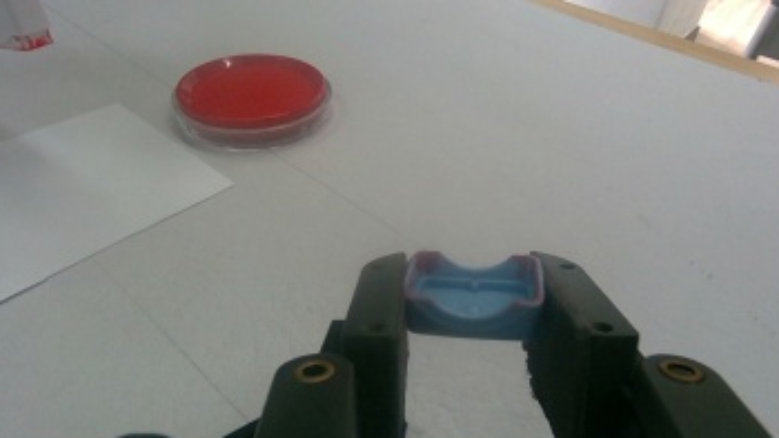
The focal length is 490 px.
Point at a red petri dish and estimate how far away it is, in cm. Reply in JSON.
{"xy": [250, 98], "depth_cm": 24.7}
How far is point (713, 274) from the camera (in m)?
0.200
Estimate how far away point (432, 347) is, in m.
0.165
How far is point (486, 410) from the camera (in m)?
0.151
